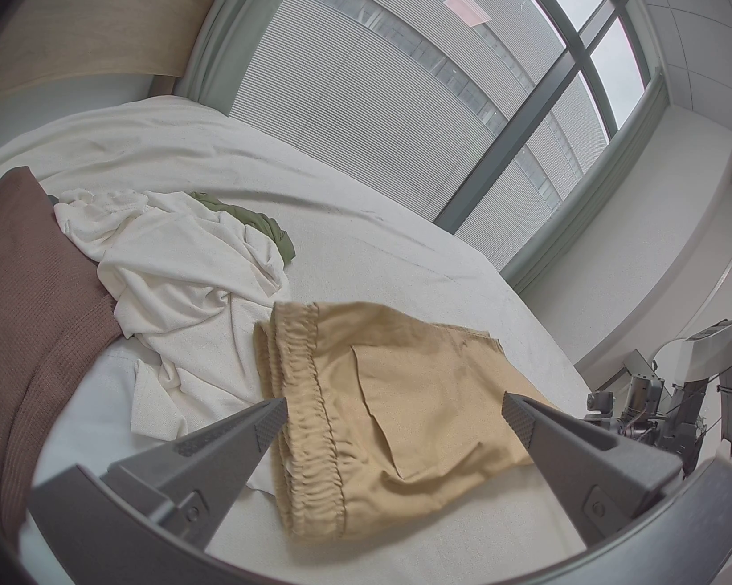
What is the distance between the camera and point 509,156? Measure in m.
It's 1.066 m away.
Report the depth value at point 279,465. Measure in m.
Roughly 0.128 m.
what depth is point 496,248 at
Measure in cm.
Somewhere near 153.3 cm.
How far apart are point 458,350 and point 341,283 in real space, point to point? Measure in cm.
Around 21.5 cm, point to point.
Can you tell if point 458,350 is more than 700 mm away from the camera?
no
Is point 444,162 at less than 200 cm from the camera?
yes
